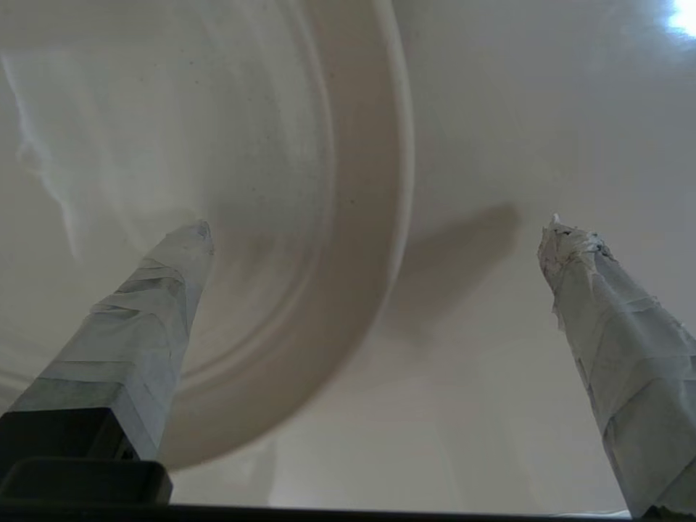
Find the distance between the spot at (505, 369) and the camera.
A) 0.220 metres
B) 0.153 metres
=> B
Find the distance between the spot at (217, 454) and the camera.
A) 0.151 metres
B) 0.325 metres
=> A
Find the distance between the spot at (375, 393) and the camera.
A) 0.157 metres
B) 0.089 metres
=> A
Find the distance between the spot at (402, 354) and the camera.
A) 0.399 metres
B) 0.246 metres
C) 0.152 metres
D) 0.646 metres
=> C
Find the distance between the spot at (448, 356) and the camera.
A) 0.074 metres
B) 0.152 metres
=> B
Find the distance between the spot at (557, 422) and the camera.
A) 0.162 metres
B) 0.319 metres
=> A
